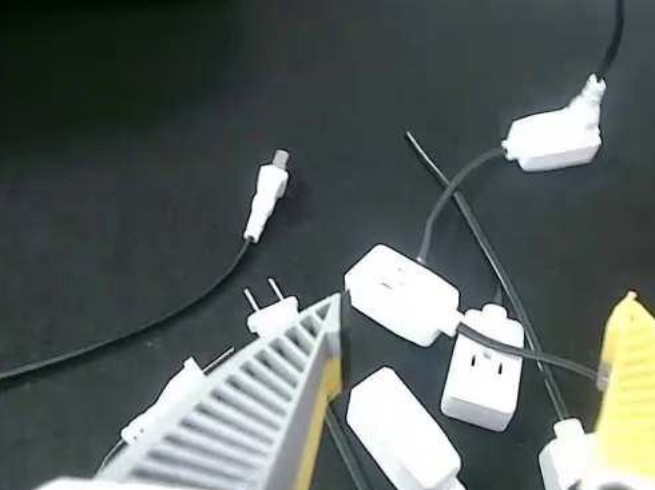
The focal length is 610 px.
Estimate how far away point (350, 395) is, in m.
0.26
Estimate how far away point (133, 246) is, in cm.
29.5
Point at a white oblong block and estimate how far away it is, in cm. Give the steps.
Position in the image: (407, 435)
Edges: (378, 466), (435, 422)
Apparent span = sqrt((435 - 378)^2 + (466 - 422)^2) = 72 px
True span: about 2.9 cm
Distance = focal length * true span / apparent span = 610 * 2.9 / 72 = 24.6 cm
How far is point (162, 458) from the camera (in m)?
0.08
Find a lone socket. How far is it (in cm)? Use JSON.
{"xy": [555, 139], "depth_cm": 35.2}
